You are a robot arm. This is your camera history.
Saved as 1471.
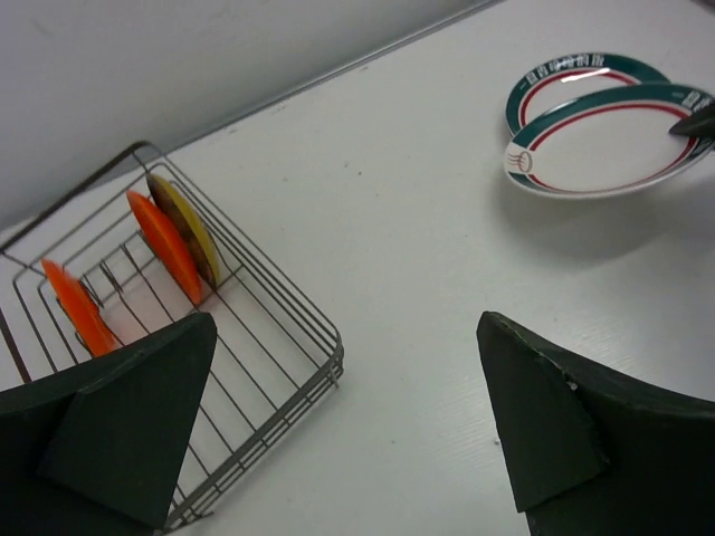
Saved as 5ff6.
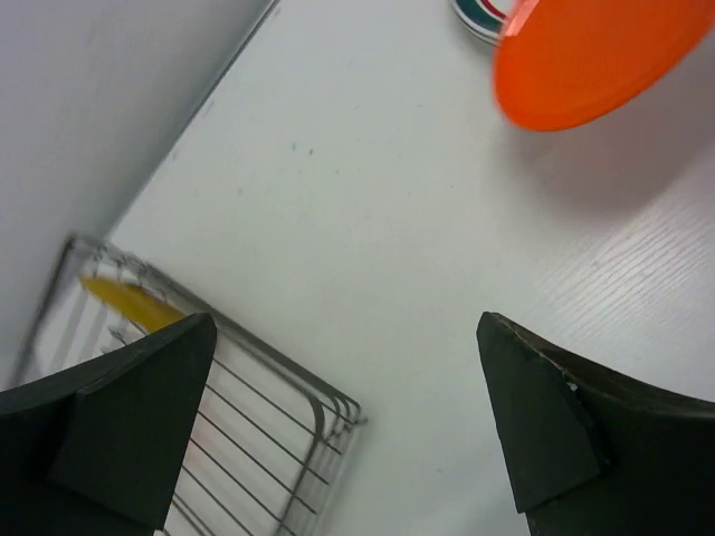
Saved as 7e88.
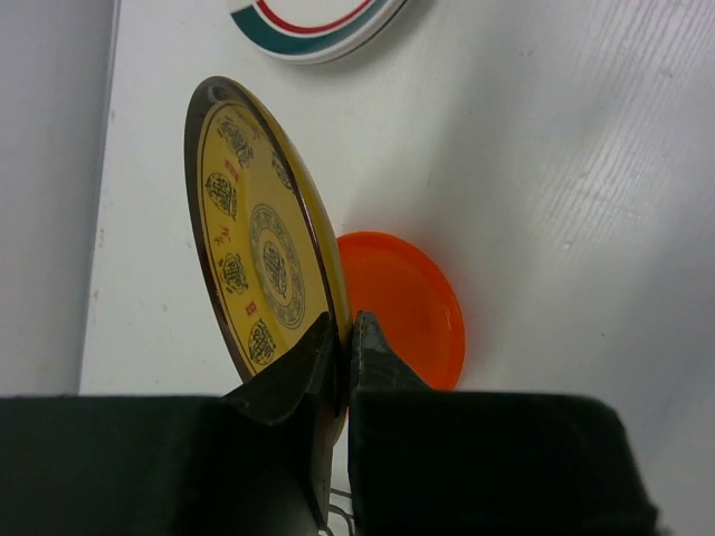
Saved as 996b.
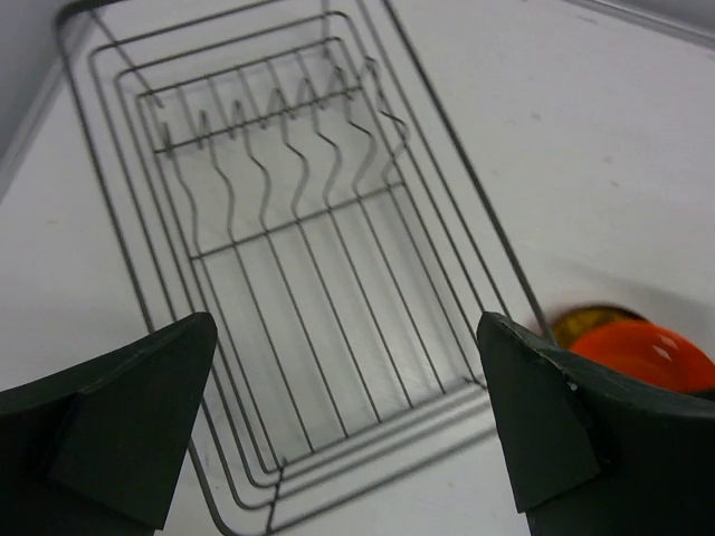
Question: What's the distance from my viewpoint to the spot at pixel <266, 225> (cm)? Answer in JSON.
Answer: {"value_cm": 40.6}

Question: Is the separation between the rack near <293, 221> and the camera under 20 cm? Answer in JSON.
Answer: {"value": false}

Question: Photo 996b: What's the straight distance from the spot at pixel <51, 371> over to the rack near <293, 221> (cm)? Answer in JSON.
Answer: {"value_cm": 24.2}

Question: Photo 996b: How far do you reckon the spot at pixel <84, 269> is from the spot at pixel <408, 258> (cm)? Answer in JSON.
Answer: {"value_cm": 29.3}

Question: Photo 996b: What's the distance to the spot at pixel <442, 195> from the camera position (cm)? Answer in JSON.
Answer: {"value_cm": 43.1}

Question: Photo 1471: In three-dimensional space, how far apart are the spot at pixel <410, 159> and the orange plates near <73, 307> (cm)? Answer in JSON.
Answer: {"value_cm": 43.0}

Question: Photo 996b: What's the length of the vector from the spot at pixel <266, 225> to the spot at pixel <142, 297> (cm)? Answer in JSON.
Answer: {"value_cm": 12.6}

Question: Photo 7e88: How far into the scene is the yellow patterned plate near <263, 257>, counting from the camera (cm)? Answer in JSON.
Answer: {"value_cm": 20.8}

